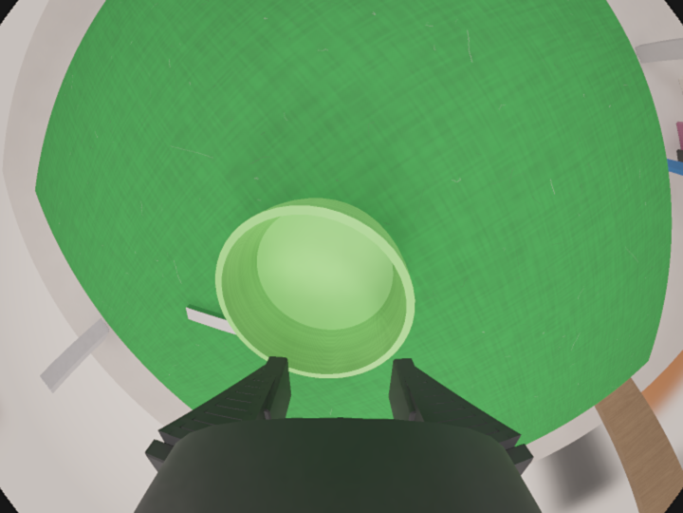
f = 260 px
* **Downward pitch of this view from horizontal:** 65°
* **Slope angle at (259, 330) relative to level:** 85°
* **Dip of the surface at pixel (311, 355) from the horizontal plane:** 85°
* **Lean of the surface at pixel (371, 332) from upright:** 9°
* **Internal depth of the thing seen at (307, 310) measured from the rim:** 4.1 centimeters
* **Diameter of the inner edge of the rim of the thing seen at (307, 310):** 10.5 centimeters
